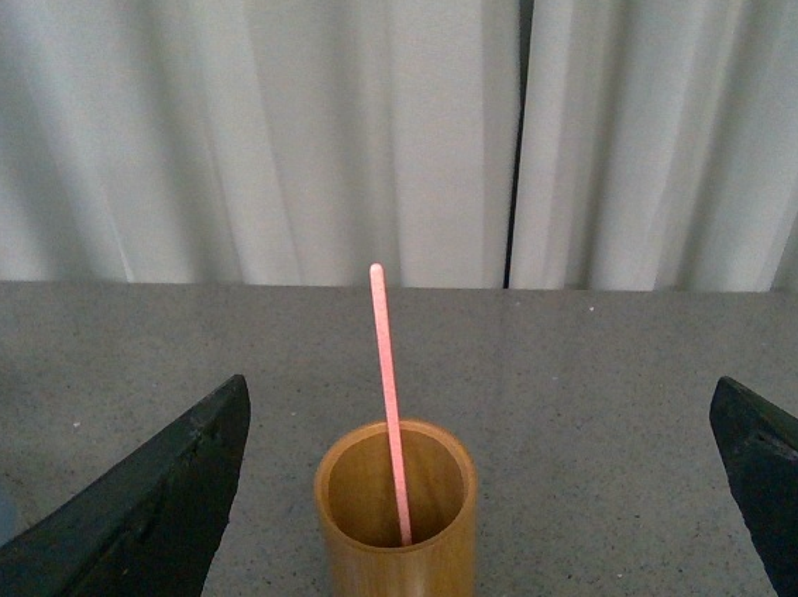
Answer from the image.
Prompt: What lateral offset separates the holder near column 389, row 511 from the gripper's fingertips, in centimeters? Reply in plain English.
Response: To line the gripper up with the holder near column 389, row 511, it needs to move 2.8 centimeters left.

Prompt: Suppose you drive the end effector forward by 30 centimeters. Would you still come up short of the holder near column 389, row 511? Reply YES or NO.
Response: NO

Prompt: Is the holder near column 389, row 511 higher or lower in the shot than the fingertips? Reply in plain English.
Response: In the shot, the holder near column 389, row 511 appears lower than the fingertips.

